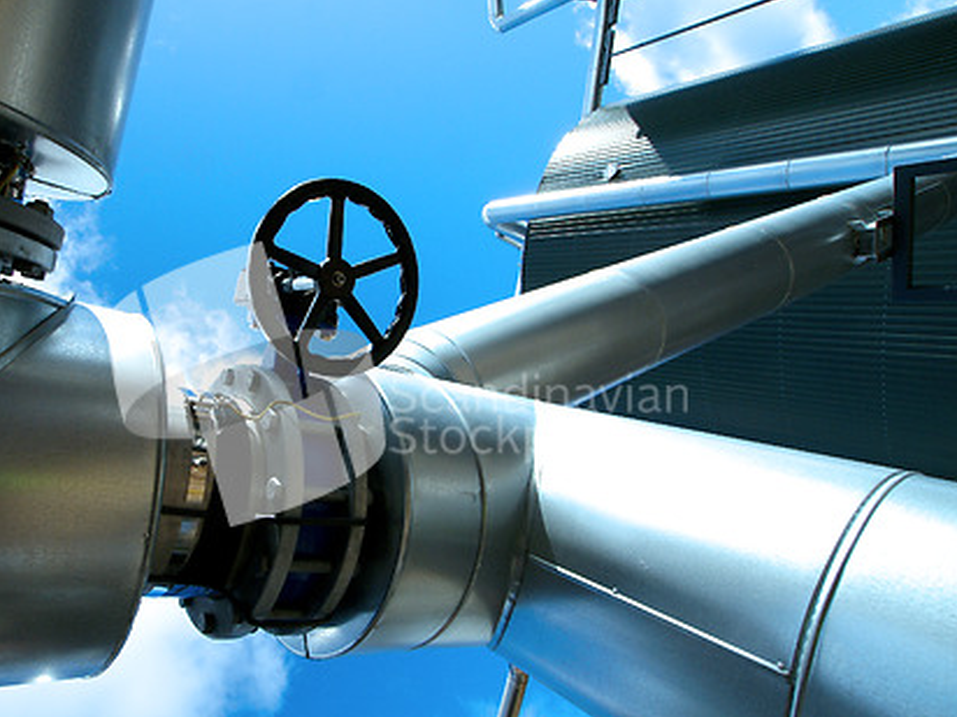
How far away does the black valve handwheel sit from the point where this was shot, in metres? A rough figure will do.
Roughly 2.0 meters from the viewpoint.
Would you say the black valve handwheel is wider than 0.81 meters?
No
